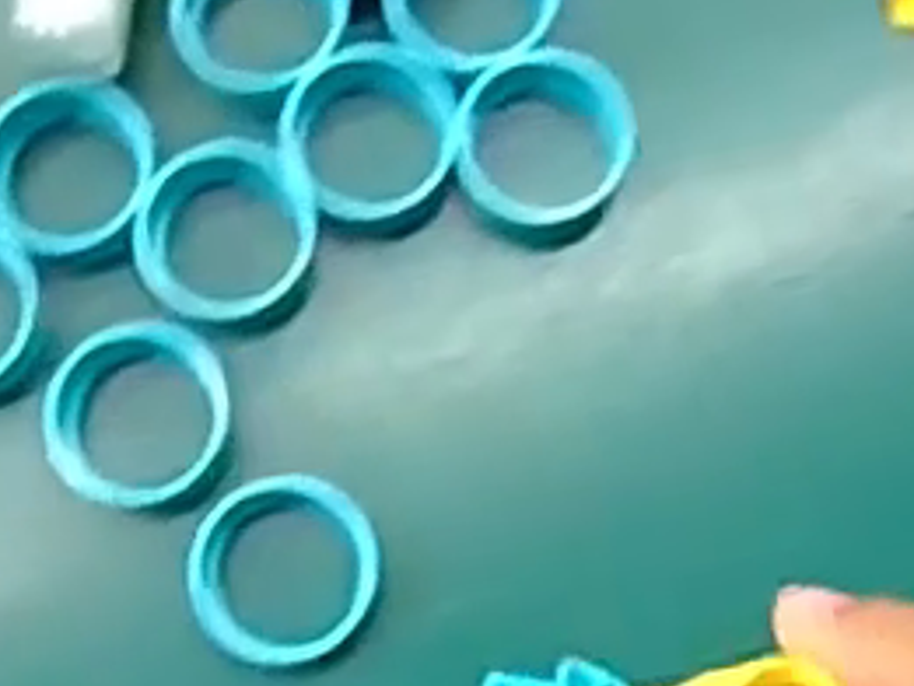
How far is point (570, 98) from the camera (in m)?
0.281
